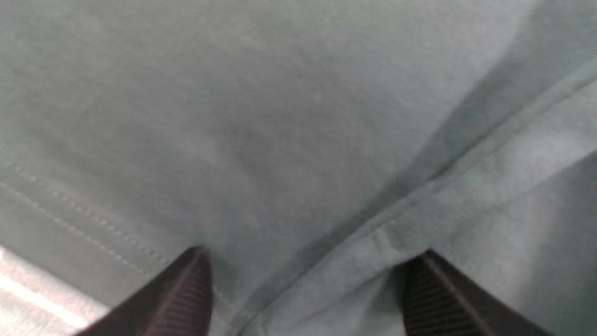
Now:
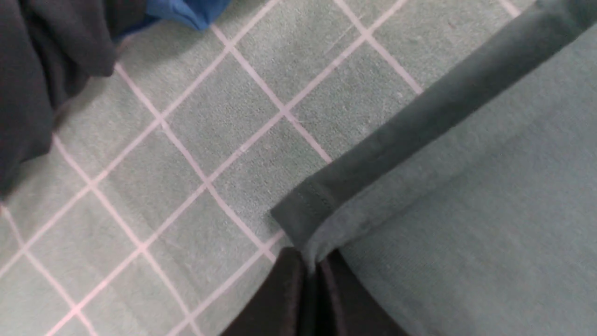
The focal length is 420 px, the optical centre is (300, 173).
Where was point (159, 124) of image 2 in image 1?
out of view
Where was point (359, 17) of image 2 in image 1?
out of view
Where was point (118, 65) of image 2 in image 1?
out of view
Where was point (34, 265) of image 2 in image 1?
out of view
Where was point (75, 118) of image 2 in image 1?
out of view
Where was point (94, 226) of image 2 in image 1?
out of view
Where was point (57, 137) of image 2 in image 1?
out of view
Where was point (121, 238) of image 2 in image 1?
out of view
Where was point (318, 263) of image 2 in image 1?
on the gripper
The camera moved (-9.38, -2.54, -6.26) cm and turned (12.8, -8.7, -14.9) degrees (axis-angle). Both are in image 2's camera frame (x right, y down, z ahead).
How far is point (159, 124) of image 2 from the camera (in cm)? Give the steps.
In image 1: out of view, so can't triangulate
Depth ≈ 20.2 cm
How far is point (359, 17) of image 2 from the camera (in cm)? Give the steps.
In image 1: out of view, so can't triangulate
Depth ≈ 18.4 cm
